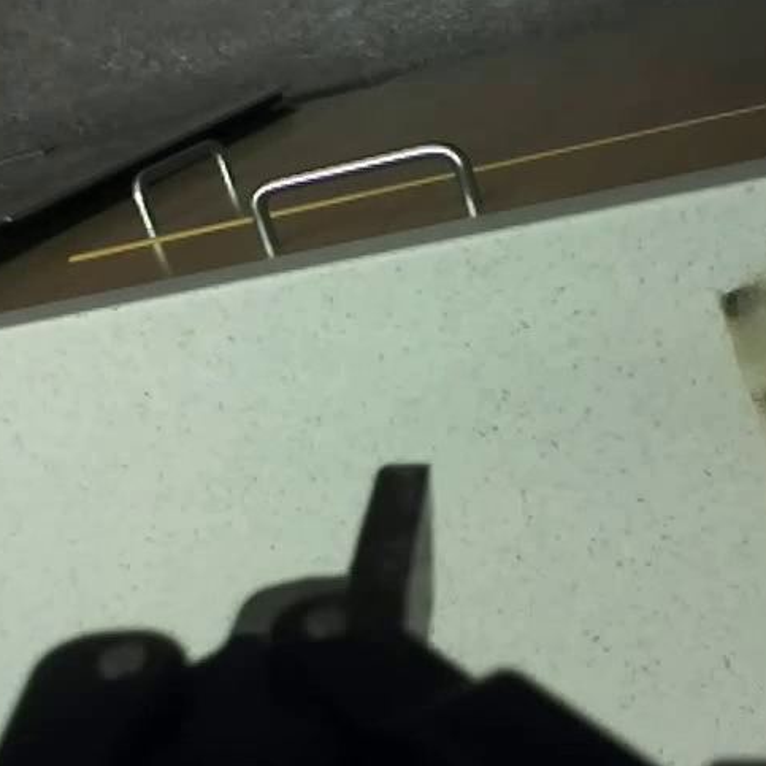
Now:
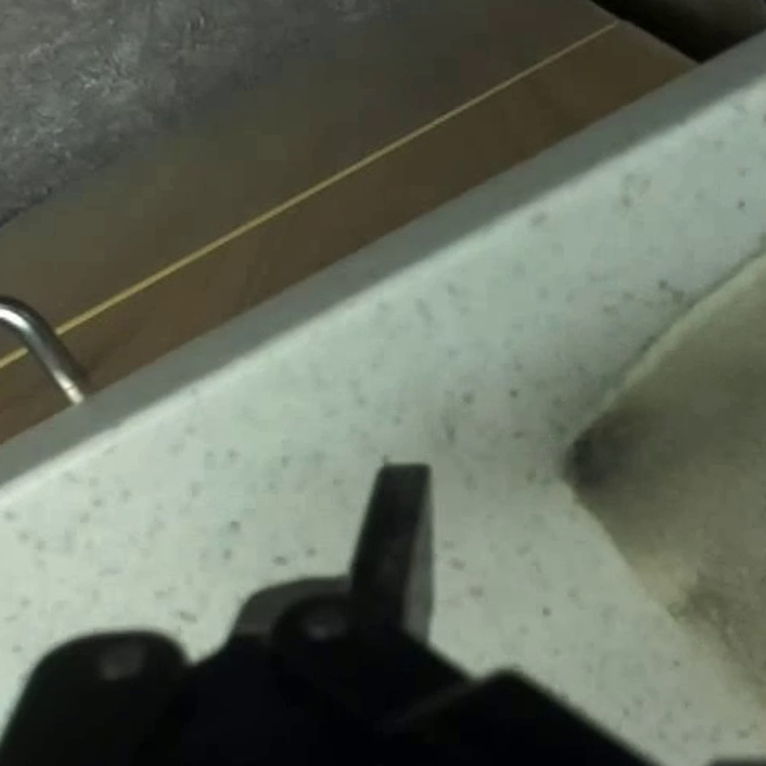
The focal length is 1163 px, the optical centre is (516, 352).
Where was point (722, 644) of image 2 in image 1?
out of view
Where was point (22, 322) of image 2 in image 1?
[459, 161]
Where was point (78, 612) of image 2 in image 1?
[478, 307]
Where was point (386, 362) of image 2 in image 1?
[657, 234]
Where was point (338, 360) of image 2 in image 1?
[636, 226]
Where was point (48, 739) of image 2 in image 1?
on the gripper
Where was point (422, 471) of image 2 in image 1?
on the gripper
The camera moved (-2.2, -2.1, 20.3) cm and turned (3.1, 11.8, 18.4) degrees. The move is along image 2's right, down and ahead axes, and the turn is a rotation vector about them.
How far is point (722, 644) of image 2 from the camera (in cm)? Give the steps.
Match in image 1: out of view, so can't triangulate
Depth ≈ 20.8 cm
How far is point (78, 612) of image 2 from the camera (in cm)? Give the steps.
Match in image 1: (478, 307)
Lens distortion: small
Without the rotation = (478, 307) rotated by (-3.1, -11.8, -18.4) degrees = (235, 422)
Disparity in y = 422 - 612 = -190 px
Pixels from centre = 422 - 352 = 70 px
Depth = (focal length × move down - pixels from centre × move ahead) / disparity = (1163 × (-2.1) - 70 × 20.3) / (-190) = (-2442.3 - 1421) / (-190) = -3863.3 / (-190) = 20.3 cm
